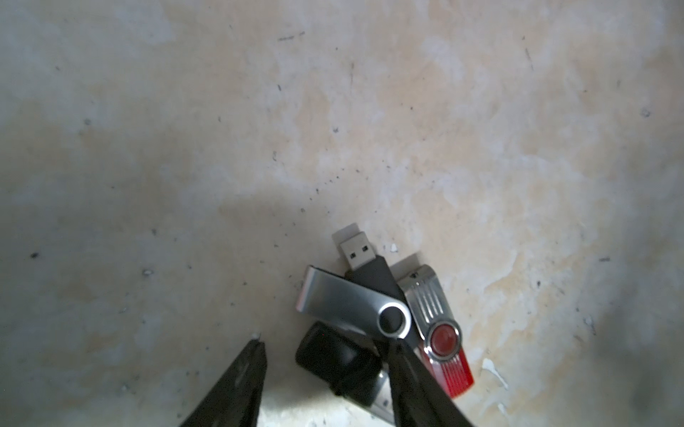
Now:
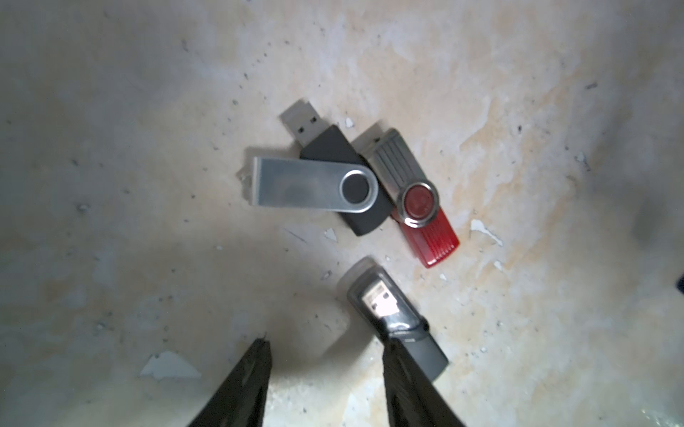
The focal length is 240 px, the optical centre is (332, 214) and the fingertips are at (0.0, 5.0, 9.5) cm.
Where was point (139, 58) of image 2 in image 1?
[234, 158]
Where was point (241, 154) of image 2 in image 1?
[295, 256]
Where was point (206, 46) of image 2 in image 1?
[292, 160]
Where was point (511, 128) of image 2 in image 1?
[531, 282]
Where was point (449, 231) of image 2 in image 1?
[467, 371]
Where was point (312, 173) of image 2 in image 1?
[356, 296]
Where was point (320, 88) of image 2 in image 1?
[376, 213]
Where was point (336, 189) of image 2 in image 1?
[374, 315]
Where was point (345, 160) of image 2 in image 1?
[386, 291]
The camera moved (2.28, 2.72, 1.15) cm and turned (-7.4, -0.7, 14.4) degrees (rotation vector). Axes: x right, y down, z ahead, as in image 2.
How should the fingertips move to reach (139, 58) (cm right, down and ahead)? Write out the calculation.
Match in image 1: (234, 158)
Lens distortion: small
With the camera's turn undone = (234, 158) rotated by (7.4, 0.7, -14.4) degrees = (219, 152)
Parallax in y = 152 - 58 = 94 px
Pixels from centre = 152 - 214 = -62 px
Depth = (focal length * move down - pixels from centre * move ahead) / parallax = (240 * 2.72 - (-62) * 1.15) / 94 = (652.8 - (-71.3)) / 94 = 724.1 / 94 = 7.7 cm
Right of the camera: about -6.2 cm
Down from the camera: about -4.7 cm
From the fingertips = (right, down, depth) - fingertips = (-6.2, -4.7, 7.7) - (0.0, 5.0, 9.5) = (-6.2, -9.7, -1.8) cm
Between the fingers? no
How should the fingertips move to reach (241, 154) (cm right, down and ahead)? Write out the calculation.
Match in image 1: (295, 256)
Lens distortion: small, but non-square pixels can throw off triangulation
Estimated depth: about 8.9 cm
Right of the camera = (x - centre x) * depth / focal length = (241 - 332) * 8.9 / 240 = -3.4 cm
Down from the camera = (y - centre y) * depth / focal length = (154 - 214) * 8.9 / 240 = -2.2 cm
From the fingertips = (right, down, depth) - fingertips = (-3.4, -2.2, 8.9) - (0.0, 5.0, 9.5) = (-3.4, -7.2, -0.6) cm
Between the fingers? no
